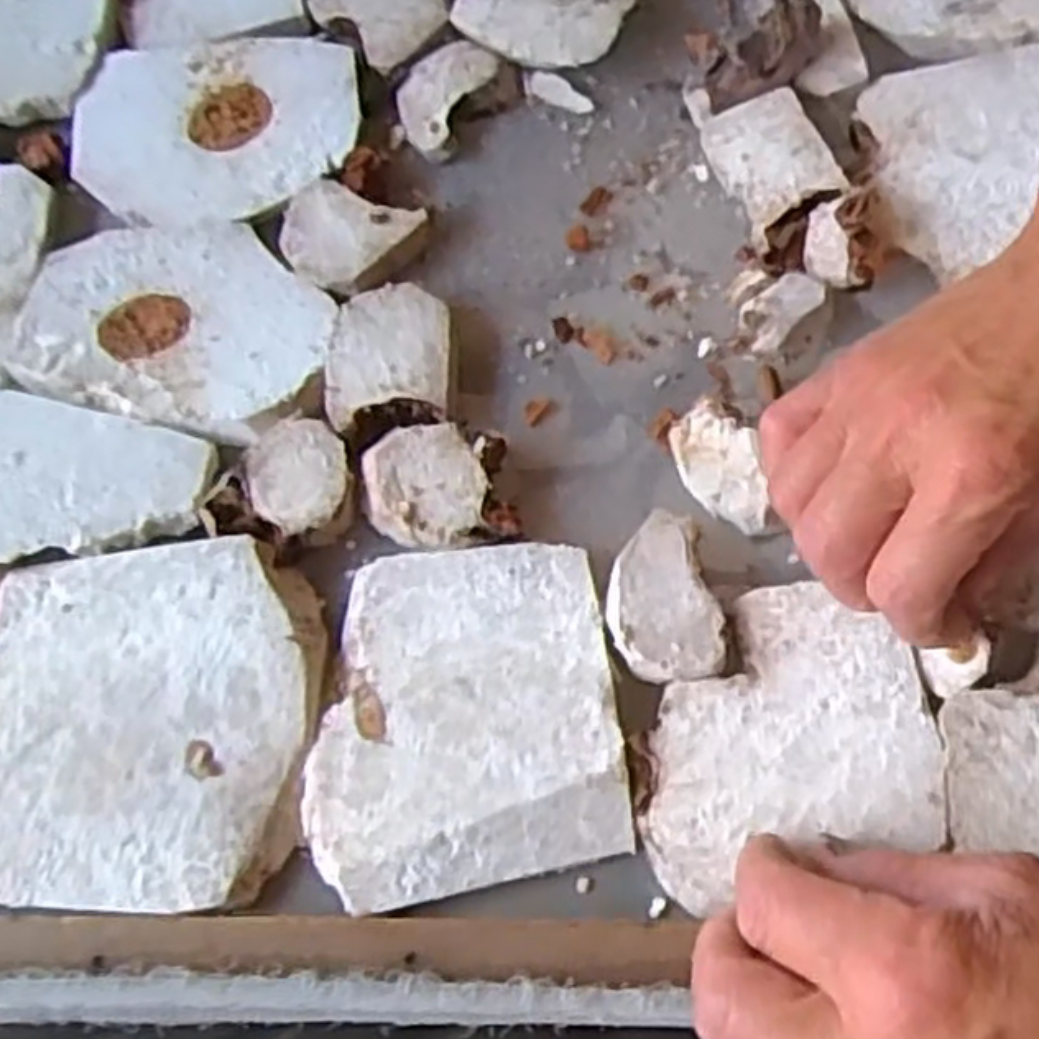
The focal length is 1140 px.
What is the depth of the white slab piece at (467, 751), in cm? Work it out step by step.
Opposite edges: (470, 547), (470, 892)
True span ~ 10.5 cm
Apparent span = 892 - 547 = 345 px
Depth = focal length * true span / apparent span = 1140 * 10.5 / 345 = 34.7 cm
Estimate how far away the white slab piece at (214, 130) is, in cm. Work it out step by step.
Opposite edges: (71, 145), (362, 119)
True span ~ 11.2 cm
Apparent span = sqrt((362 - 71)**2 + (145 - 119)**2) = 292 px
Depth = focal length * true span / apparent span = 1140 * 11.2 / 292 = 43.7 cm
